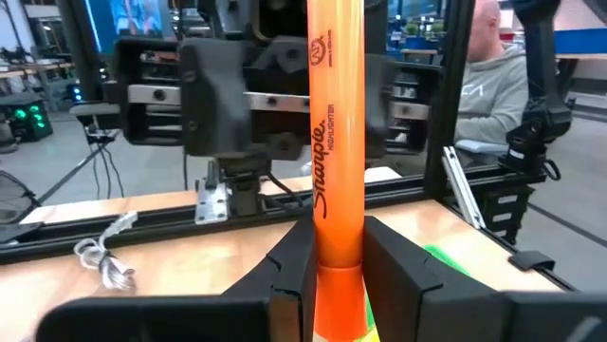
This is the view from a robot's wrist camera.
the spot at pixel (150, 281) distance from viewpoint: 396 millimeters
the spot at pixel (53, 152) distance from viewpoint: 3486 millimeters
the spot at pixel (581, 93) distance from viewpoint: 3755 millimeters
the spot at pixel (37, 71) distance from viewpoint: 4263 millimeters
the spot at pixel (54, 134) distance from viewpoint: 4194 millimeters
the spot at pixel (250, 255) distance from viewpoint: 446 millimeters
